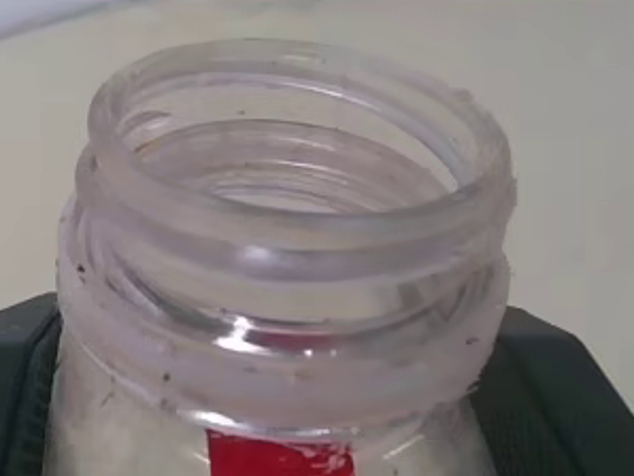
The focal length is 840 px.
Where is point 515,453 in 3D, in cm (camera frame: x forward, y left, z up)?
(7.4, -1.6, -1.8)

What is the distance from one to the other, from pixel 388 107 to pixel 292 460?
0.036 metres

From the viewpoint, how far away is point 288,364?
0.065m

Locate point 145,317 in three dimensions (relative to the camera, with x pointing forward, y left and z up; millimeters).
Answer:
(65, 13, -6)

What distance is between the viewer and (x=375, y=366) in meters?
0.067

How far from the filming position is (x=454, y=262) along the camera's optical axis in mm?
68

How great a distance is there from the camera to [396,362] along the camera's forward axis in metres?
0.068

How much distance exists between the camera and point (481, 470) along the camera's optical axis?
0.246 feet

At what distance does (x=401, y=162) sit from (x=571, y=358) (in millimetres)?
23

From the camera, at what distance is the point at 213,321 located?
0.064m

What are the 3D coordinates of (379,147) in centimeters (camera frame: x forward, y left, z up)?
(8.3, -0.6, 0.9)

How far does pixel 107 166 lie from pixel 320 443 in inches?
1.09

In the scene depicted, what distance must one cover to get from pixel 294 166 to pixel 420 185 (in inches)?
0.49

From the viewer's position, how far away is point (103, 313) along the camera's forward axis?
0.219 ft

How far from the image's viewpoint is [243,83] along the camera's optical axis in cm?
8.4

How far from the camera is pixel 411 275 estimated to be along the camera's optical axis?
0.066m
